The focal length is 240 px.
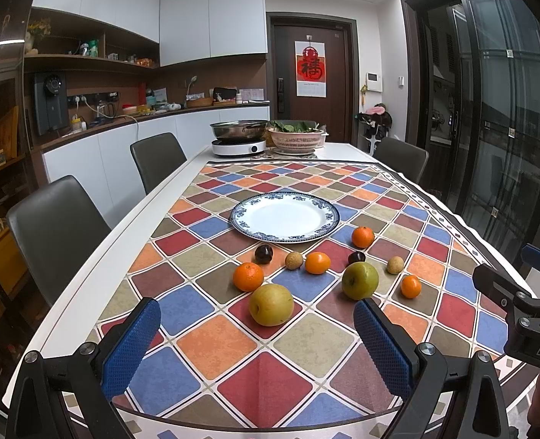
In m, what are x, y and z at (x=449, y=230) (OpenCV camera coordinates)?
(0.425, 0.019, 0.433)

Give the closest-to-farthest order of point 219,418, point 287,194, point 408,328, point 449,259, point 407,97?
1. point 219,418
2. point 408,328
3. point 449,259
4. point 287,194
5. point 407,97

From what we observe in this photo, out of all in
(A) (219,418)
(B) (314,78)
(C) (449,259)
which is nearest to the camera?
(A) (219,418)

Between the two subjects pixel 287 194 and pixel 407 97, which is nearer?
pixel 287 194

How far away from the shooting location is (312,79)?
87.76 inches

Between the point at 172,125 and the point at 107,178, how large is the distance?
1052mm

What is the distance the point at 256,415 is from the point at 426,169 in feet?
7.803

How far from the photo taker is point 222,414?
151 millimetres

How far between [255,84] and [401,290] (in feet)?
7.706

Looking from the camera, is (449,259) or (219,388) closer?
(219,388)

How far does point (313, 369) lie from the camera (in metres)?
0.196

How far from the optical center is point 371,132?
2109mm

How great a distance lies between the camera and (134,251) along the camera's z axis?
1.232 ft

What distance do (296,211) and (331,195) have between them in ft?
0.449

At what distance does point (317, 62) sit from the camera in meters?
2.134

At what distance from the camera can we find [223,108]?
195.3cm

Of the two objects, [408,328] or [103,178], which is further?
[103,178]

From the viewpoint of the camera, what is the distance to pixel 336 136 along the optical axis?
252.5cm

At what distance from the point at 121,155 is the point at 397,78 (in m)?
2.396

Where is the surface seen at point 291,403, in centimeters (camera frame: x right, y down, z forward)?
(2.3, 16.5, 16.4)

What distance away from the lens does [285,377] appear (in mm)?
190

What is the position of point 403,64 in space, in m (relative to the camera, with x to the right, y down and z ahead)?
(1.244, -1.445, 1.551)

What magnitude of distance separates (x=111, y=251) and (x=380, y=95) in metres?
2.732
